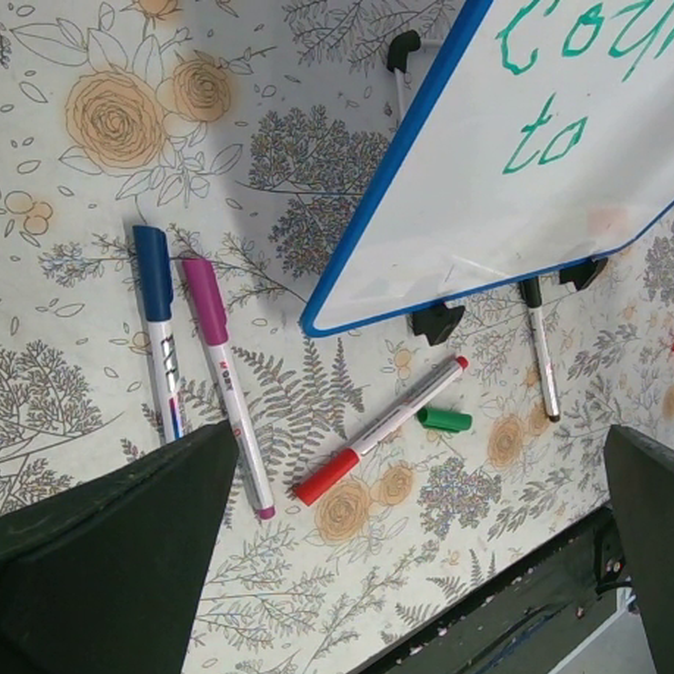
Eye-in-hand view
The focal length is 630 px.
Carrying the green cap at pixel (x=438, y=419) to the whiteboard at pixel (x=589, y=99) means a horizontal move to the right in the frame.
If the whiteboard at pixel (x=589, y=99) were picked up and set down at the blue-capped marker at pixel (x=149, y=235), it would have traveled across the image to the left.
toward the green cap at pixel (x=438, y=419), the camera-relative depth direction for the whiteboard at pixel (x=589, y=99): farther
The horizontal direction the green cap at pixel (x=438, y=419) must move in the image to reach the magenta-capped marker at pixel (x=200, y=272) is left.
